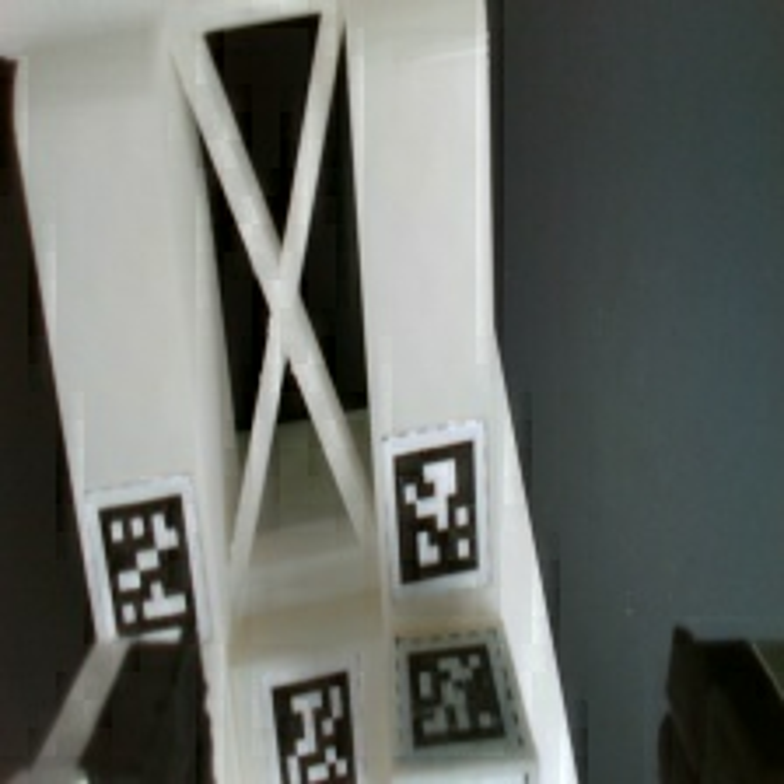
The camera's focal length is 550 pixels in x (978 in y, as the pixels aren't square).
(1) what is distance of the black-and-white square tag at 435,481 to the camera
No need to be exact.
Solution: ~5 inches
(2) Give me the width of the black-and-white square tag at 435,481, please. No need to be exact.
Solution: ~1 inch
